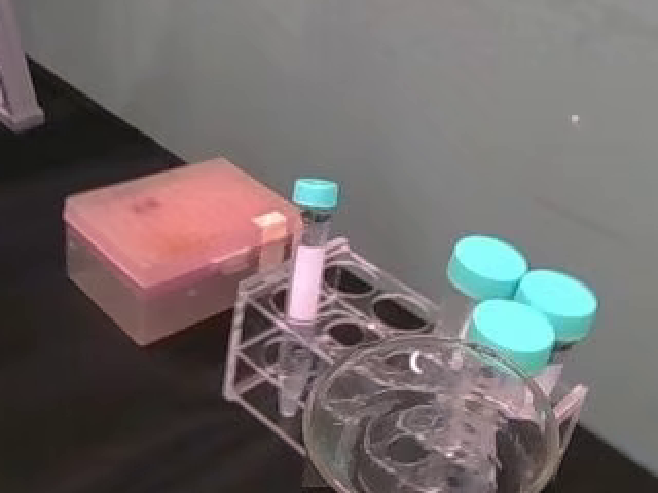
estimated depth of the spot at <262, 457> (cm) ... 41.1
estimated depth of the spot at <640, 89> (cm) ... 65.2
estimated depth of the spot at <153, 442> (cm) ... 40.9
estimated depth of the spot at <504, 187> (cm) ... 77.6
